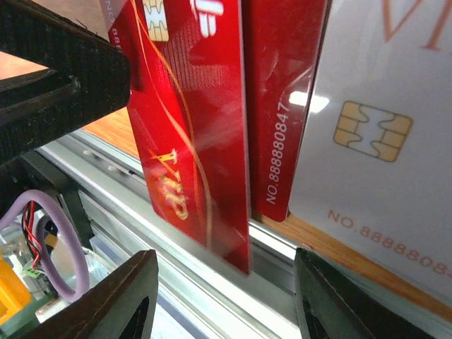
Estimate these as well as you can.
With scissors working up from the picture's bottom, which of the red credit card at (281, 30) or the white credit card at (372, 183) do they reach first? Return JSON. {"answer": "the white credit card"}
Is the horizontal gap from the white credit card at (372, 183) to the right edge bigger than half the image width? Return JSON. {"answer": "no"}
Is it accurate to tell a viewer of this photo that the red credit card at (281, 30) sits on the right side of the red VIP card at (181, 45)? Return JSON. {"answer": "yes"}
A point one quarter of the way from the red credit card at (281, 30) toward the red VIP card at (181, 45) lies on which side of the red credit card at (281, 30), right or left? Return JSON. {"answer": "left"}
